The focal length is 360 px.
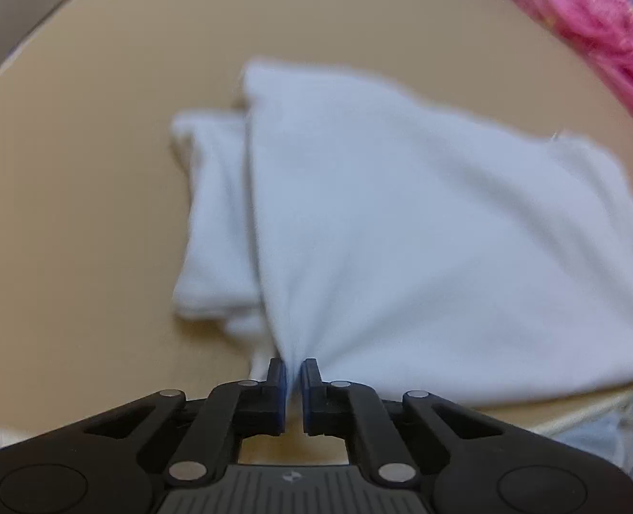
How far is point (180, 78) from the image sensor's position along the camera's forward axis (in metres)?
0.317

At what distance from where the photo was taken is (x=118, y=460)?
0.183 ft

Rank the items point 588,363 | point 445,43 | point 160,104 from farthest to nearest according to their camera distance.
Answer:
point 445,43 → point 160,104 → point 588,363

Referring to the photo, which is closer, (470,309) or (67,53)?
(470,309)

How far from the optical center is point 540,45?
0.647 m

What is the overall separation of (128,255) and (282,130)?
13.7 cm

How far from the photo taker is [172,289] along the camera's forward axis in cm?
21.5

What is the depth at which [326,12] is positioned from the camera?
44.6cm

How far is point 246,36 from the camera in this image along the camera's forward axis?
14.78 inches

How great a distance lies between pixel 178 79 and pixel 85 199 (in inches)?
6.51

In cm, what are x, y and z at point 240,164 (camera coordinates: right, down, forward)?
(-5.0, -6.2, 22.7)

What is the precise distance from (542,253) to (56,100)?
19.60 inches

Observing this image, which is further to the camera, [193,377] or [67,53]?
[67,53]

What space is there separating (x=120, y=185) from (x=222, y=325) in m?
0.142

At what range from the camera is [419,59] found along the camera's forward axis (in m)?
0.416

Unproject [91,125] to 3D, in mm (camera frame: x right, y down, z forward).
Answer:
(-208, -129, 271)

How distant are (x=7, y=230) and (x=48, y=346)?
11.5 centimetres

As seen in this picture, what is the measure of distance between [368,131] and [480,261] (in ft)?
0.414

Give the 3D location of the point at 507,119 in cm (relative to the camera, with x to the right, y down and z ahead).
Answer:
(24.9, -18.1, 39.1)

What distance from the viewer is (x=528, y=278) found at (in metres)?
0.243

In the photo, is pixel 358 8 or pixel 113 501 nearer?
pixel 113 501

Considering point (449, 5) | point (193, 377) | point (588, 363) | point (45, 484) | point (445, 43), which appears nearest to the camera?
point (45, 484)

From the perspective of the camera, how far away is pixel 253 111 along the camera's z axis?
245mm
